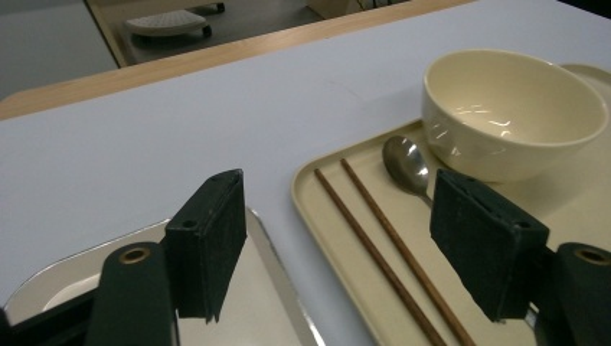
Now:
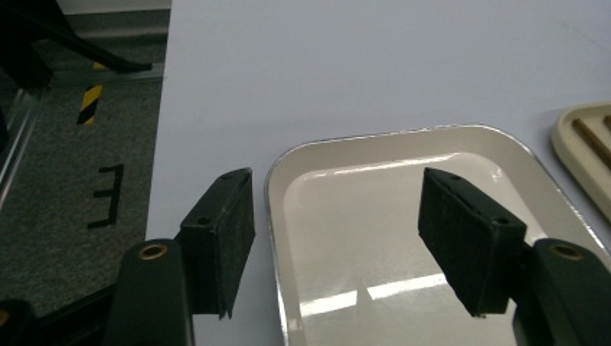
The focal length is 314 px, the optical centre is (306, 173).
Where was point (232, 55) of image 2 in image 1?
[19, 182]
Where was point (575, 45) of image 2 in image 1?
[334, 99]
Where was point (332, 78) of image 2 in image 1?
[114, 183]
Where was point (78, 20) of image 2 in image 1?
out of view
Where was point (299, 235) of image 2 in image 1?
out of view
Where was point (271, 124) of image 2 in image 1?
[44, 245]
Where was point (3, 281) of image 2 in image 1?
out of view
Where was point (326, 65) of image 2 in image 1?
[111, 171]
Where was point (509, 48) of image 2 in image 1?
[280, 114]
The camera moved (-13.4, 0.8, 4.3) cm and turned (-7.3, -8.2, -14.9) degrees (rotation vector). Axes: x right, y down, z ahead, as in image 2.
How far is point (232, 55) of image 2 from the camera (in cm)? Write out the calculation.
In image 1: (19, 182)
Lens distortion: small
With the camera's turn undone = (19, 182) rotated by (7.3, 8.2, 14.9) degrees = (99, 81)
Parallax in x = 99 - 232 = -133 px
Pixels from centre = 99 - 306 = -207 px
Depth = (focal length * move right - pixels from centre * move ahead) / parallax = (314 * (-13.4) - (-207) * 4.3) / (-133) = (-4207.6 - (-890.1)) / (-133) = -3317.5 / (-133) = 24.9 cm
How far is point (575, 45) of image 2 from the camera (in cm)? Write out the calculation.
In image 1: (334, 99)
Lens distortion: small
With the camera's turn undone = (334, 99) rotated by (7.3, 8.2, 14.9) degrees = (407, 69)
Parallax in x = 407 - 575 = -168 px
Pixels from centre = 407 - 306 = 101 px
Depth = (focal length * move right - pixels from centre * move ahead) / parallax = (314 * (-13.4) - 101 * 4.3) / (-168) = (-4207.6 - 434.3) / (-168) = -4641.9 / (-168) = 27.6 cm
